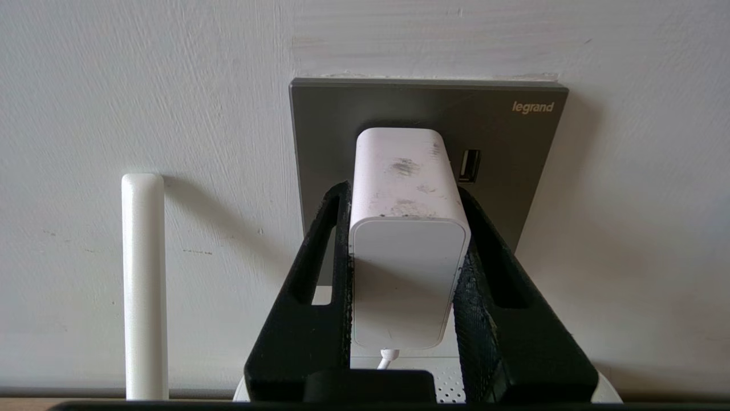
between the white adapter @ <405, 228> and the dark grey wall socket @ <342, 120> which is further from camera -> The dark grey wall socket
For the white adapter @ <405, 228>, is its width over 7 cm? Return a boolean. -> False
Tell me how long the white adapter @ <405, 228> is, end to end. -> Approx. 7.1 cm
